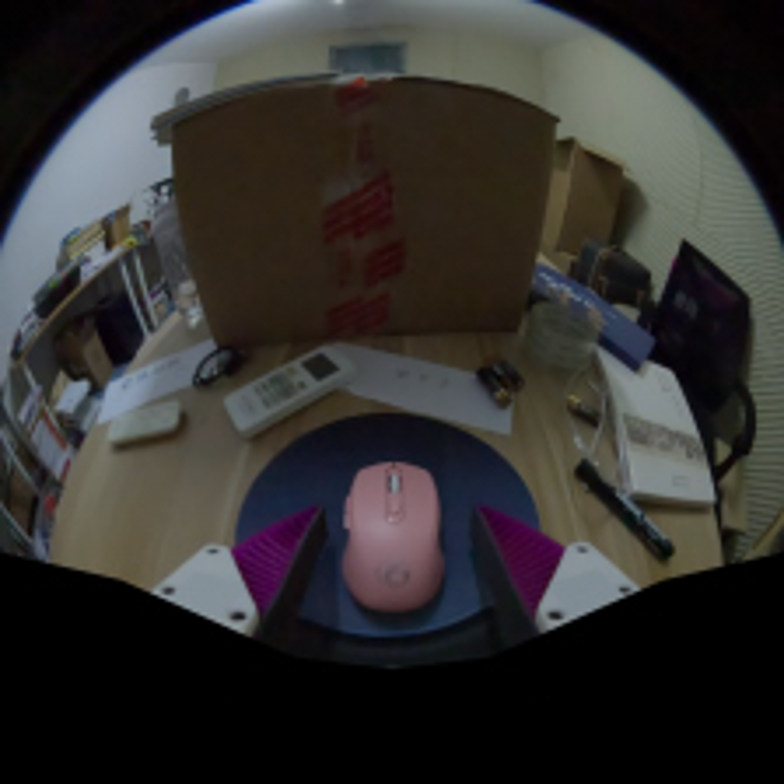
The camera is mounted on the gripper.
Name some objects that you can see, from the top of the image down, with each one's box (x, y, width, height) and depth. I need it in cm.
1. cardboard box: [154, 77, 402, 269], 25.5 cm
2. cardboard box: [542, 136, 81, 120], 126.1 cm
3. clear plastic container: [150, 196, 53, 133], 30.0 cm
4. clear plastic container: [525, 301, 73, 70], 31.6 cm
5. white paper sheet: [98, 340, 116, 84], 32.5 cm
6. white paper sheet: [340, 343, 171, 91], 31.8 cm
7. white remote control: [224, 346, 133, 92], 27.2 cm
8. white remote control: [108, 399, 74, 45], 25.8 cm
9. dark blue round mat: [238, 413, 301, 224], 23.9 cm
10. pink computer mouse: [343, 462, 101, 150], 15.6 cm

